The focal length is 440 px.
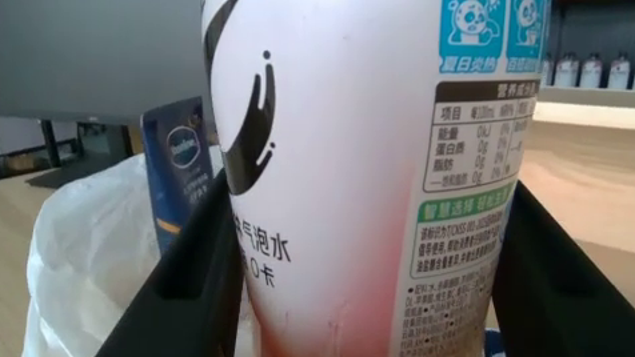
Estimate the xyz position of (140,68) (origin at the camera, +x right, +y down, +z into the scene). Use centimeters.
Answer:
(-28.3, -17.7, 71.1)

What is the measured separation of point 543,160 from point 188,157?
0.38 metres

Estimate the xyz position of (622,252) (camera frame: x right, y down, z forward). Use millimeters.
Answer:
(330, 80, 459)

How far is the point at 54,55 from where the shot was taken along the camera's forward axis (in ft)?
2.61

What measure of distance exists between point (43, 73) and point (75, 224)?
23.77 inches

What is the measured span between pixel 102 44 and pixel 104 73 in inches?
1.89

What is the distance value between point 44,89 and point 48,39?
9.3 cm

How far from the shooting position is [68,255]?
35.1 cm

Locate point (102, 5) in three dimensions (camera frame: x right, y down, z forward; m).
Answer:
(-0.355, -0.286, 0.733)

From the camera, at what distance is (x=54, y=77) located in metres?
0.81

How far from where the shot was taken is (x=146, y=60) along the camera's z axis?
2.311ft

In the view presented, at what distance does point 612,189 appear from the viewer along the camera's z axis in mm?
448

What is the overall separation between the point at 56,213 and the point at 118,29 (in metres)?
0.48

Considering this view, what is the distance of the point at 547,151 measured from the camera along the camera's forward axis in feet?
1.58

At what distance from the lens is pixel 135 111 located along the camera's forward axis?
0.72 meters

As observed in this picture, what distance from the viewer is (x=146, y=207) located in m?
0.40

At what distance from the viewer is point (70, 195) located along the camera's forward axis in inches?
14.11

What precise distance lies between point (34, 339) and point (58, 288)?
4.5 centimetres
